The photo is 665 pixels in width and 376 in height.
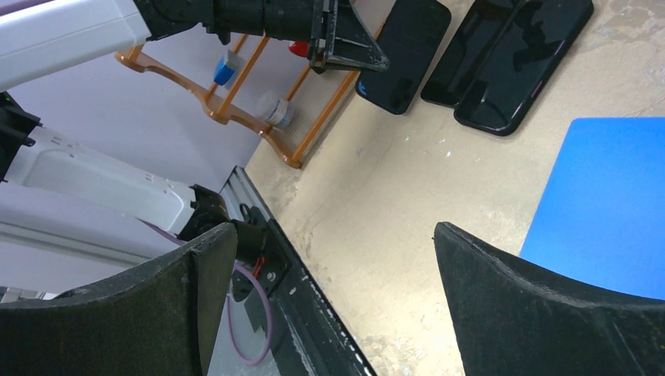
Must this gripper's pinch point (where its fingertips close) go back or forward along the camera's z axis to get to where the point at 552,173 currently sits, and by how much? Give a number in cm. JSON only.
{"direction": "forward", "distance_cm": 14.1}

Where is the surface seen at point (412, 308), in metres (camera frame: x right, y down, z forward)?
(0.075, 0.116, 0.344)

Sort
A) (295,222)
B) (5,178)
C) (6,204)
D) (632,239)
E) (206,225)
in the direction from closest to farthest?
(632,239) < (5,178) < (206,225) < (295,222) < (6,204)

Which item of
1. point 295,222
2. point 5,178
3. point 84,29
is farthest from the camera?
point 295,222

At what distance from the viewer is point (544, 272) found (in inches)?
3.52

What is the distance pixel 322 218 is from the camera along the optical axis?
19.97 inches

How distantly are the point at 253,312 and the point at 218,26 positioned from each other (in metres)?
0.40

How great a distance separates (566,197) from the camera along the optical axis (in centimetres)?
27.6

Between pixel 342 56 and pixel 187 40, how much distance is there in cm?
40.9

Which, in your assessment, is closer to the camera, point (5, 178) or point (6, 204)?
point (5, 178)

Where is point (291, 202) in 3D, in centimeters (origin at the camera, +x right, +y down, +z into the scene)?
(-8.1, 1.5, 58.5)

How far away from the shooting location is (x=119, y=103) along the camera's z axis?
0.65 m

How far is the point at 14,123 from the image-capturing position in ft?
1.20

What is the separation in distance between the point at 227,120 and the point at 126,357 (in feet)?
1.71

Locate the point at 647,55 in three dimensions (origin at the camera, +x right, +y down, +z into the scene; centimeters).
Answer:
(25.0, -11.2, 27.3)

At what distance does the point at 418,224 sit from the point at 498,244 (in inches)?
3.60

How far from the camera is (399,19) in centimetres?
41.9

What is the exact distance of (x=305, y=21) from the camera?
1.257ft

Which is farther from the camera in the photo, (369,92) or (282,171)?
(282,171)

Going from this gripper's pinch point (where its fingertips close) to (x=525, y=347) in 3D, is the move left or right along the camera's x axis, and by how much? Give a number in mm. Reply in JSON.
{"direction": "right", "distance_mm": 45}

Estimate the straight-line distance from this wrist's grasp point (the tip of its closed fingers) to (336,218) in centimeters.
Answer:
33.5

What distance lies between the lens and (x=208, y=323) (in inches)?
4.64

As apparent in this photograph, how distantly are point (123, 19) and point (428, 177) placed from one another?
35.6 cm

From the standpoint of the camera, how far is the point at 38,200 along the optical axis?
65.3cm

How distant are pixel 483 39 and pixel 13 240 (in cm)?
88.3

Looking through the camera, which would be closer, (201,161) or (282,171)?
(282,171)

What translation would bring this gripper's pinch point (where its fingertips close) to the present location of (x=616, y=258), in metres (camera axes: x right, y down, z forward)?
(0.196, 0.030, 0.086)
